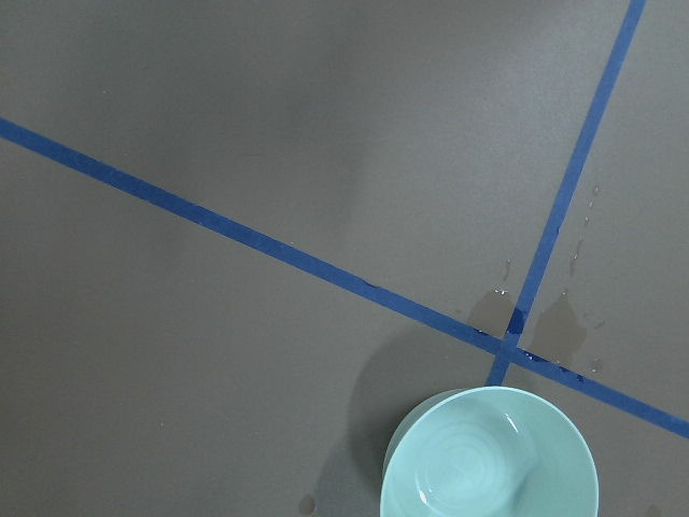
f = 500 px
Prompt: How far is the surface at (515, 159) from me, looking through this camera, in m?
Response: Close to 0.314 m.

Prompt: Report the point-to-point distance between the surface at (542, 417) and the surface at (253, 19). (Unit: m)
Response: About 0.283 m, straight-line.

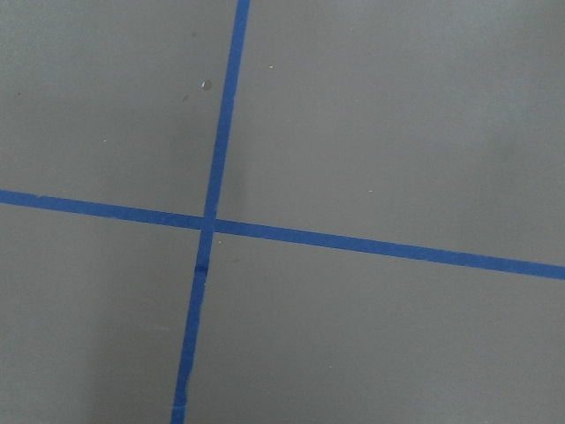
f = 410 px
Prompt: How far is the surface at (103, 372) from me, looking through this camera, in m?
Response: Close to 0.308 m.

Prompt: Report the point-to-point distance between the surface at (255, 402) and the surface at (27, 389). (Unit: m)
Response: About 0.172 m, straight-line.

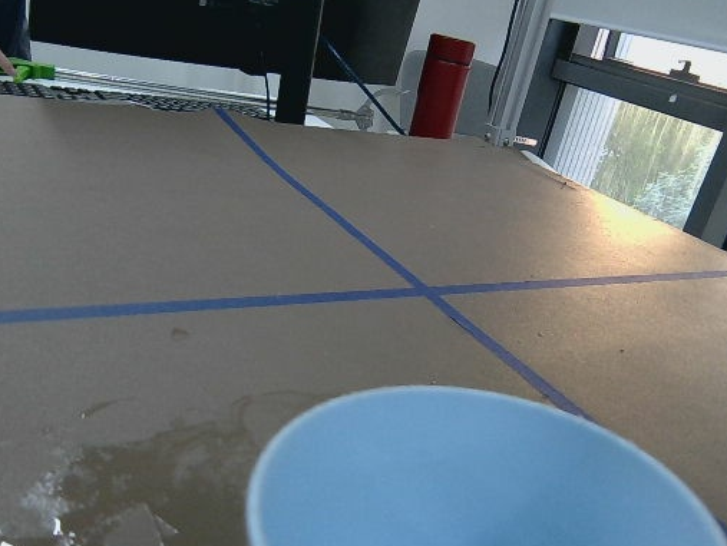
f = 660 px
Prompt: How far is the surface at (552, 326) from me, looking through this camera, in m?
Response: Close to 0.390 m.

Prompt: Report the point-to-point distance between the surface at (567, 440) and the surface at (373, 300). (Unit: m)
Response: About 0.214 m, straight-line.

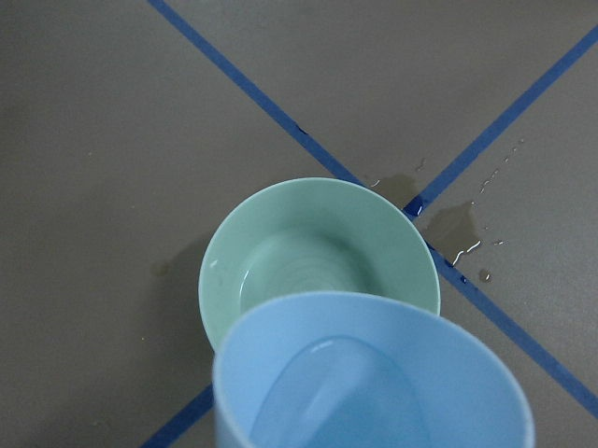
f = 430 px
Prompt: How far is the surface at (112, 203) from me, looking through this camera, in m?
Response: Close to 0.276 m.

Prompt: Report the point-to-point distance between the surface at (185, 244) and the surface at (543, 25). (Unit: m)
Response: About 0.336 m, straight-line.

